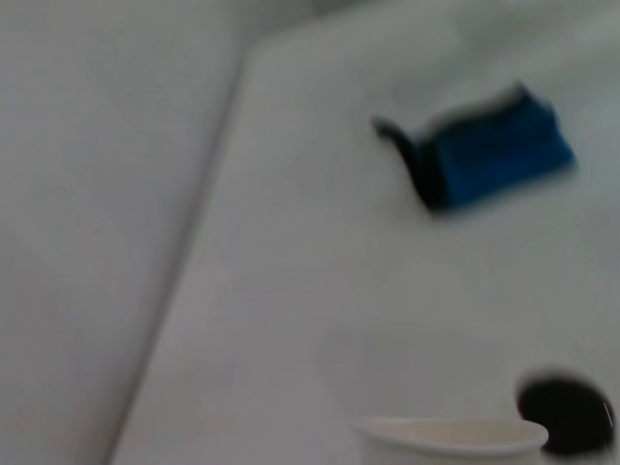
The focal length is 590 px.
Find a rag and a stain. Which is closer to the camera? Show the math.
Rag: pixel (489, 148), depth ≈ 48.0 cm
Stain: pixel (568, 414), depth ≈ 32.0 cm
Comparison: 32.0 < 48.0
Answer: stain
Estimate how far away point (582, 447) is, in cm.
30.6
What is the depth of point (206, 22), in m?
0.73
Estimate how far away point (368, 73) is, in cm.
68.1
